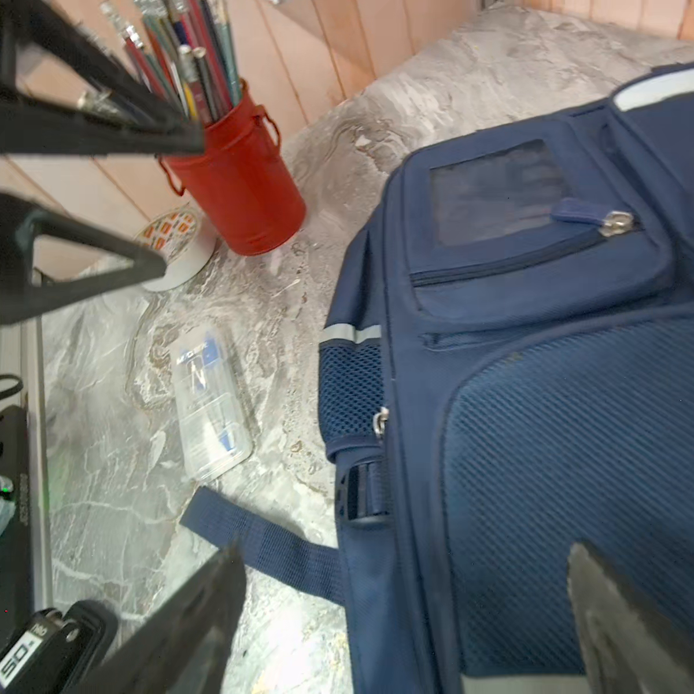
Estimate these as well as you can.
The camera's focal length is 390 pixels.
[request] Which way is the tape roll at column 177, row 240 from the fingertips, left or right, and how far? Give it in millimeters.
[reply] Maybe 226 millimeters left.
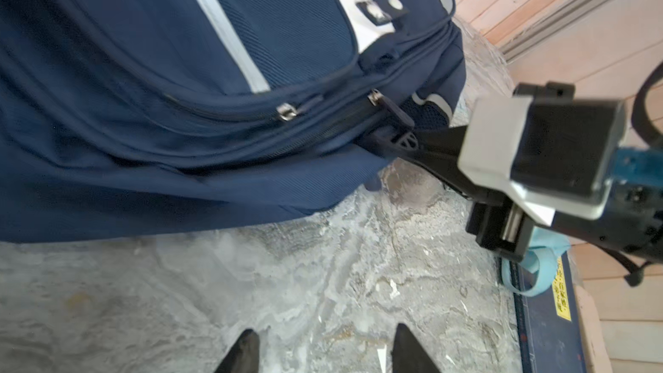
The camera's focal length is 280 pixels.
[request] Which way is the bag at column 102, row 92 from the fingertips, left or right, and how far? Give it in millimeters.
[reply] Maybe 80 millimeters left.
